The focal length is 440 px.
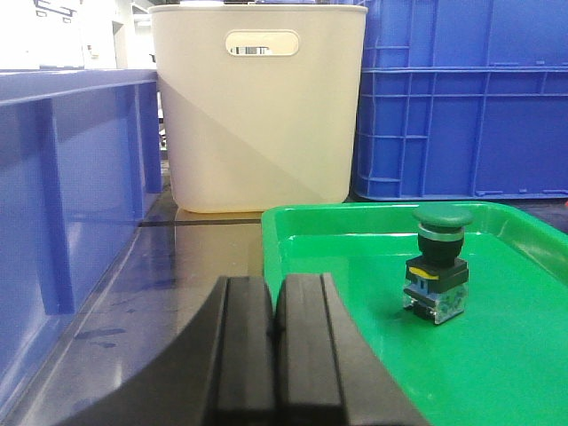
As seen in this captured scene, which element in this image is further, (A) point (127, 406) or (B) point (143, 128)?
(B) point (143, 128)

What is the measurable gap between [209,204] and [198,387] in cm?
45.5

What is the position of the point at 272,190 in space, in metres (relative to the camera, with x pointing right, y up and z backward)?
(-0.002, 0.004, -0.518)

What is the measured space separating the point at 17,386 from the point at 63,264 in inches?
2.89

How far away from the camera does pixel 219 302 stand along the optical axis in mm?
95

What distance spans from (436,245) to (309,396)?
24.0 cm

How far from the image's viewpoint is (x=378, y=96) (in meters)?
0.521

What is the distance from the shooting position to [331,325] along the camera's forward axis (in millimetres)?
88

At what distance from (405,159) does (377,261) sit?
19.4 cm

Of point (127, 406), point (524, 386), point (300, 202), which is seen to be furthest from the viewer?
point (300, 202)

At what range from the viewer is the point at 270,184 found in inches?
20.26

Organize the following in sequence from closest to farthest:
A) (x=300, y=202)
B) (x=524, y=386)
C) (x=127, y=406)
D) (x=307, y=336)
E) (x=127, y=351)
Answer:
(x=127, y=406), (x=307, y=336), (x=524, y=386), (x=127, y=351), (x=300, y=202)

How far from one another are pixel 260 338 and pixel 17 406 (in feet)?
0.699

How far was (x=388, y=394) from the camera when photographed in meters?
0.069

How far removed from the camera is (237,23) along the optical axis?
1.487 ft

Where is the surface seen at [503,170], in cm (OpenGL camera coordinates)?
(28.9, 2.9, -55.7)

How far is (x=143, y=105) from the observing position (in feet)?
1.570

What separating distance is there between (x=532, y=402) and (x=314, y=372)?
21.9cm

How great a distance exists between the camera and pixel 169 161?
0.520m

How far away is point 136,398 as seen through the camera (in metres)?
0.066

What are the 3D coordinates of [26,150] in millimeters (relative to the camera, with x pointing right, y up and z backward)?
(-135, 23, -240)

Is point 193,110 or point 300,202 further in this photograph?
point 300,202

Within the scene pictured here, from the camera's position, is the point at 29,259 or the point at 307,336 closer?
the point at 307,336
